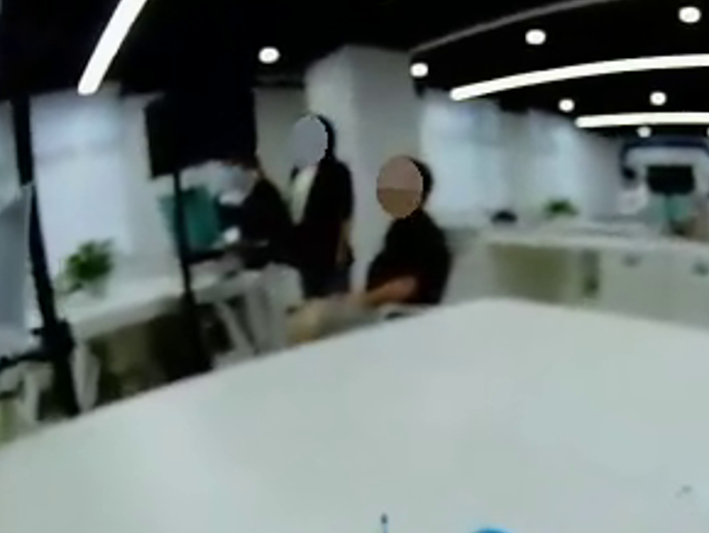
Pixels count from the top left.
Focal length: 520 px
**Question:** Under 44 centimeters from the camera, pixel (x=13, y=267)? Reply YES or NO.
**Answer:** NO.

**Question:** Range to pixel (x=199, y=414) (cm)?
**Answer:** Estimated at 62.0 centimeters.

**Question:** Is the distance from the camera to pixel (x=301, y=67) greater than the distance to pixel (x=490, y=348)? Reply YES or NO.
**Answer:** YES.

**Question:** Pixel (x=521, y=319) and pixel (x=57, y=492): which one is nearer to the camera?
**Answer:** Pretty sure it's pixel (x=57, y=492).

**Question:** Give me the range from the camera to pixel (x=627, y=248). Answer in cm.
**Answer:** 219.0 centimeters or so.

